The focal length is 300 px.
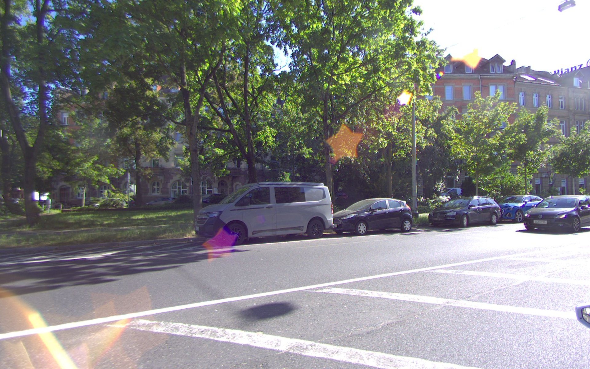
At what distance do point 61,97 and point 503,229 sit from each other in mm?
19916

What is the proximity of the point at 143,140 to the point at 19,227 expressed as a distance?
54.7ft

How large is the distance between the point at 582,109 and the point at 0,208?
222 feet

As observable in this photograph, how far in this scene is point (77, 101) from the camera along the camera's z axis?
14.2m

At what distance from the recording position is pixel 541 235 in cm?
1067

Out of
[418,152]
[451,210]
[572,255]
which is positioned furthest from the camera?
[418,152]

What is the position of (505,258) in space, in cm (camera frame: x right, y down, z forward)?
(456, 151, 663)

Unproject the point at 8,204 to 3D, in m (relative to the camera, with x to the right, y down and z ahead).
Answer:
(-22.96, 1.37, 24.04)

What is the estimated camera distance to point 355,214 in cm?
1213

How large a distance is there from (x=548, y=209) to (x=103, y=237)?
57.1 feet

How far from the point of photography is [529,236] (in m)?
10.4

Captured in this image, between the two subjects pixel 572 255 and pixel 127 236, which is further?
pixel 127 236

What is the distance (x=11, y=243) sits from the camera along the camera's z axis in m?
9.02

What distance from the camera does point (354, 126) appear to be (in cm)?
1862

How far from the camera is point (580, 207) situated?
41.6ft

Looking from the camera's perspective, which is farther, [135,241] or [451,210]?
[451,210]

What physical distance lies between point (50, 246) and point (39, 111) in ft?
22.5

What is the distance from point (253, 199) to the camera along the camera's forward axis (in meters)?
11.8

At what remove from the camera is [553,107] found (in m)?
41.9

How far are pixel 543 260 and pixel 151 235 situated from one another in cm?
1123

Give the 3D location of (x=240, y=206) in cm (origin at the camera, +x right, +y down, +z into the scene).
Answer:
(-183, 59, 968)

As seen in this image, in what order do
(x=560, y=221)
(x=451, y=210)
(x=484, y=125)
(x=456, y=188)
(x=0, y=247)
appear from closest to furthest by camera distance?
1. (x=0, y=247)
2. (x=560, y=221)
3. (x=451, y=210)
4. (x=484, y=125)
5. (x=456, y=188)

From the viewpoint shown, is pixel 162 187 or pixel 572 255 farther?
pixel 162 187
